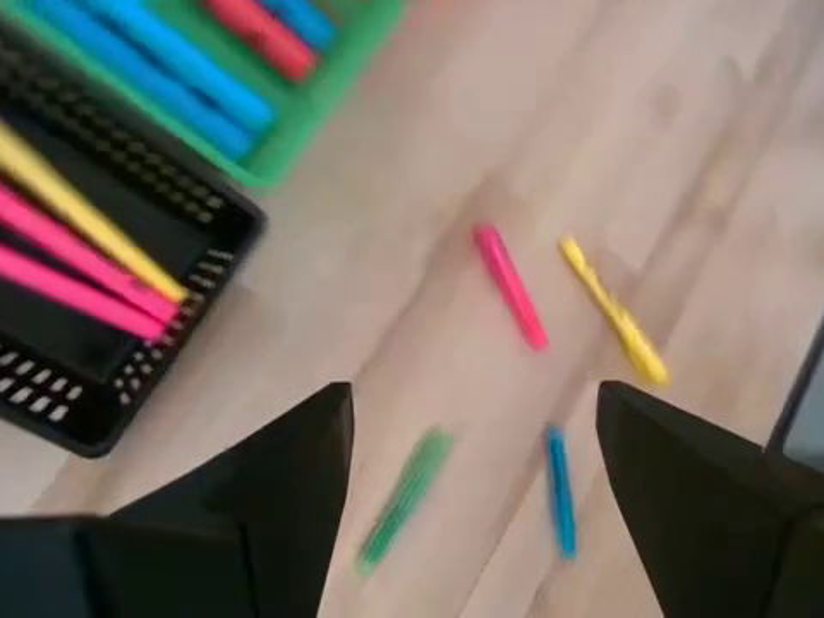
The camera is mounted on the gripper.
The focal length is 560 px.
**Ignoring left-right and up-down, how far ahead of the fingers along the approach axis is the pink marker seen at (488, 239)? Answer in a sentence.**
In the gripper's forward direction, the gap from the tips to the pink marker seen at (488, 239) measures 22.2cm.

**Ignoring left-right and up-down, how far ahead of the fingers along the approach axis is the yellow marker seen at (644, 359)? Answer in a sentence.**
In the gripper's forward direction, the gap from the tips to the yellow marker seen at (644, 359) measures 25.3cm.

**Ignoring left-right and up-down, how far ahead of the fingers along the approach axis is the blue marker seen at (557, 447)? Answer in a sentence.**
In the gripper's forward direction, the gap from the tips to the blue marker seen at (557, 447) measures 20.7cm.

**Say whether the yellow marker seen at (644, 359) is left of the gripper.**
No.

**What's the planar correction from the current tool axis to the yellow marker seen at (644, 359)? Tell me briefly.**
You'd move 13.7cm to the right and 10.5cm down.

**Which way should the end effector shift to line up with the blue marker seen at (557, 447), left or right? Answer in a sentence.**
Horizontally, the blue marker seen at (557, 447) is offset from the gripper to the right.

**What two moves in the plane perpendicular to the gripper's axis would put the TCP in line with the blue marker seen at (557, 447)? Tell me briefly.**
The gripper should go 7.0cm to the right and 14.5cm down.

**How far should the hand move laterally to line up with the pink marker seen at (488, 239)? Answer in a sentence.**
The arm's lateral step to align the jaws with the pink marker seen at (488, 239) is 2.3cm to the right.

